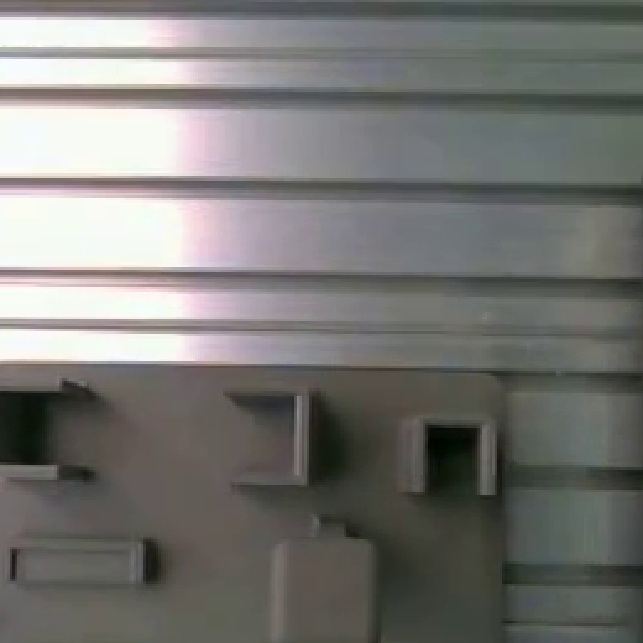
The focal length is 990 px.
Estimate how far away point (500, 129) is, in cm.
41.7
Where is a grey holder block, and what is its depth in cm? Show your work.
Pixel: (448, 451)
Opposite edges: (401, 456), (498, 456)
Size in pixels = 498 − 401 = 97 px
Physical size ≈ 3.5 cm
Distance from the camera = focal length × physical size ÷ size in pixels = 990 × 3.5 ÷ 97 = 35.7 cm
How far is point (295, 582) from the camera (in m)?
0.26
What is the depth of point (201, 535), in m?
0.40
